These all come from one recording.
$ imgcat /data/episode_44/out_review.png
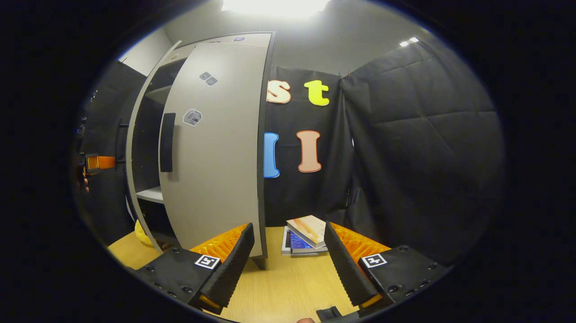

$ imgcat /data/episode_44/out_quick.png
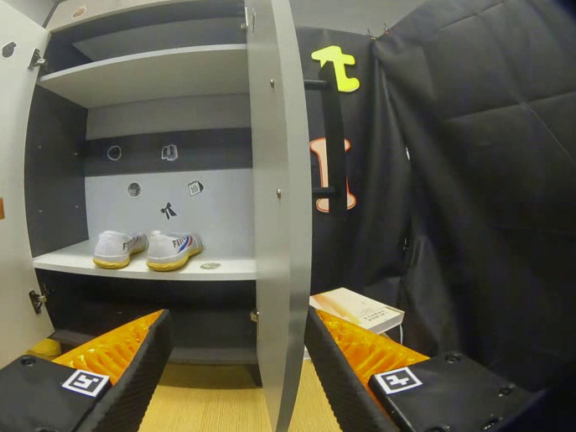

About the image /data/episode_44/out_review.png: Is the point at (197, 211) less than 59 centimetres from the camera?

yes

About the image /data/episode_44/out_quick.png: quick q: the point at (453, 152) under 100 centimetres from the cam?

yes

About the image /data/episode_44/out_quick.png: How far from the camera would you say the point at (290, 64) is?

15.7 centimetres

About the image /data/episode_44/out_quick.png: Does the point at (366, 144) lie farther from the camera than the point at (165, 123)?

yes

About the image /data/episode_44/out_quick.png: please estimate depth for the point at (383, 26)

91.5 centimetres

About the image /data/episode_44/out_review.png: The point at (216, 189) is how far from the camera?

29.3 centimetres

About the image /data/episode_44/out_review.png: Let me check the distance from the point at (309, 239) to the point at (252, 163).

48.6 centimetres

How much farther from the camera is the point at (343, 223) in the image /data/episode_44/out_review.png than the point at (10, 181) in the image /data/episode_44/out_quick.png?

65.2 centimetres

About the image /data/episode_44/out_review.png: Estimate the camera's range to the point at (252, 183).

33.0 centimetres

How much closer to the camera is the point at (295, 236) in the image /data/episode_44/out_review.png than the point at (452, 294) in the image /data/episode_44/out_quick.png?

16.9 centimetres

